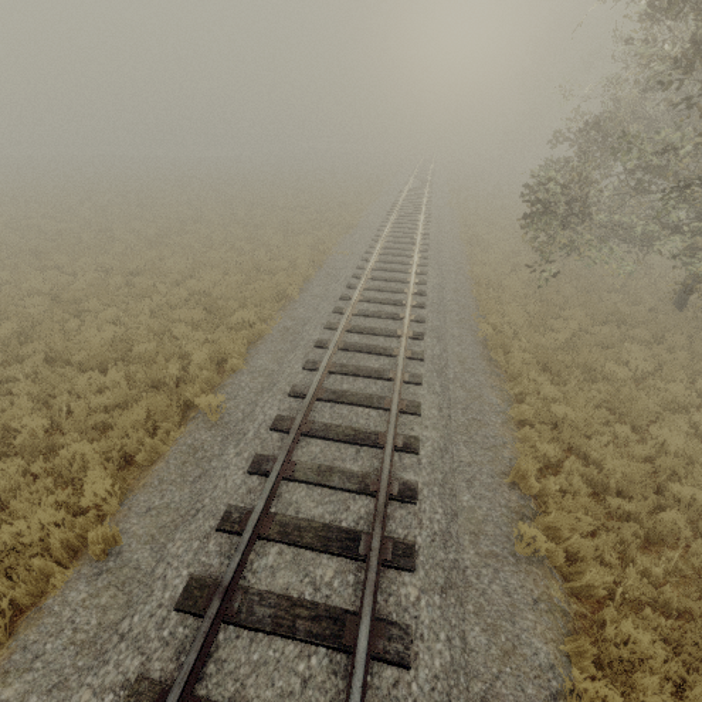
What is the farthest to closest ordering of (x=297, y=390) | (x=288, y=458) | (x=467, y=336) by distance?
(x=467, y=336) > (x=297, y=390) > (x=288, y=458)

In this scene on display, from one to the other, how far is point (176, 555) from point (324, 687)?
228 cm

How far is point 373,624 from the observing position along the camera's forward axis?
481cm

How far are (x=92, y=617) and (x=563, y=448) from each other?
7.58 m

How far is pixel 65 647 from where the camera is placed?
14.8 ft

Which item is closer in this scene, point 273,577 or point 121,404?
point 273,577

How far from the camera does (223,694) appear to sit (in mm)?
4174

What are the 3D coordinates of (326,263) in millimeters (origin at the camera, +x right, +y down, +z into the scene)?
(-992, -3438, 17448)

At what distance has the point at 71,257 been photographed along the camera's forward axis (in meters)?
16.9

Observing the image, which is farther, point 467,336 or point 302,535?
point 467,336

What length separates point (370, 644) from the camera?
463cm

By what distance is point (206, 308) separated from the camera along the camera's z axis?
1362 centimetres

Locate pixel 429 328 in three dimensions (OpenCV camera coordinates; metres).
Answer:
(1.96, -0.61, 11.89)

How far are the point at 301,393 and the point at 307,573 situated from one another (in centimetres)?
378

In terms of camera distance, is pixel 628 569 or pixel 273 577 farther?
pixel 628 569

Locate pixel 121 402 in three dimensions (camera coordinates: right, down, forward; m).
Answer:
(-4.62, 1.01, 8.77)

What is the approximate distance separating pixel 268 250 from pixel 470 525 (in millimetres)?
15403

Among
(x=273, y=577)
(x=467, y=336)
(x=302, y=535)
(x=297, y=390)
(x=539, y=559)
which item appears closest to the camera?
(x=273, y=577)

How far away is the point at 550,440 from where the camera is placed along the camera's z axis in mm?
8786

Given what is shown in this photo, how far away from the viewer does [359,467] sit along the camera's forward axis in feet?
23.1

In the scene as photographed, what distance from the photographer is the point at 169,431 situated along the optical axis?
8.07 meters

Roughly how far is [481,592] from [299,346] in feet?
21.3
